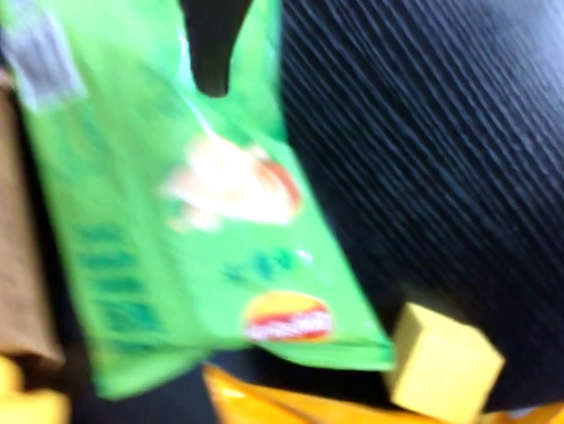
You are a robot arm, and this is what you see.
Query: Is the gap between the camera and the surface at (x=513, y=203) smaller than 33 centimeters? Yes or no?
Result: yes
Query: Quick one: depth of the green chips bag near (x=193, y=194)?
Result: about 21.7 centimeters
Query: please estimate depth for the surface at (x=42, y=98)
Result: about 23.1 centimeters
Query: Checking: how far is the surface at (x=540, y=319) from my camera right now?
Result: about 24.7 centimeters
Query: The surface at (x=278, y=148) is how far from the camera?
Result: about 22.8 centimeters
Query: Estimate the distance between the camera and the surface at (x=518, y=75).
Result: about 23.1 centimeters
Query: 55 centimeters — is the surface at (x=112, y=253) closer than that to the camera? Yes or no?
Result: yes
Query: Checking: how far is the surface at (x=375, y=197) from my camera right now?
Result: about 24.2 centimeters
